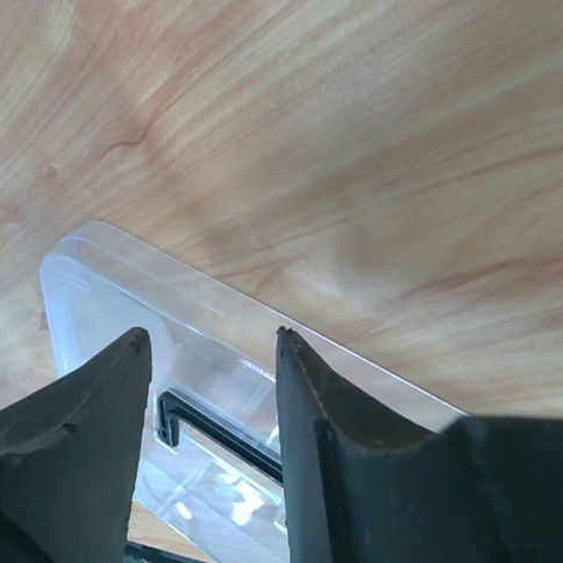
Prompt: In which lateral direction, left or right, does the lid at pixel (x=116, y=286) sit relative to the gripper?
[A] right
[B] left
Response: [B] left

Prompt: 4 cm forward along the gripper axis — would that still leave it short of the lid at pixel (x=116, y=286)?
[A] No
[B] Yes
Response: [B] Yes

